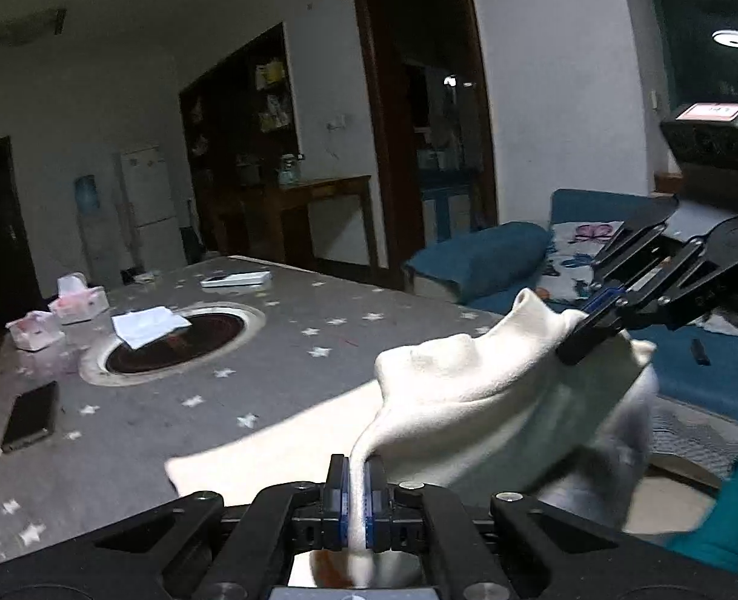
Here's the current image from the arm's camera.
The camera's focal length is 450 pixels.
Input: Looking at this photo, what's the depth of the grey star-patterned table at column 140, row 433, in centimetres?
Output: 40.9 cm
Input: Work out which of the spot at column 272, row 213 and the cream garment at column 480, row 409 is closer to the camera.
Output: The cream garment at column 480, row 409
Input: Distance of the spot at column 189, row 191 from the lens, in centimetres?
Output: 489.5 cm
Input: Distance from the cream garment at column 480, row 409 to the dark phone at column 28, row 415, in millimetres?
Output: 571 mm
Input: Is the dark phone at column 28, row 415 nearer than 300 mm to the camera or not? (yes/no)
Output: No
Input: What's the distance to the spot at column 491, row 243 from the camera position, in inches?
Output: 64.3 in
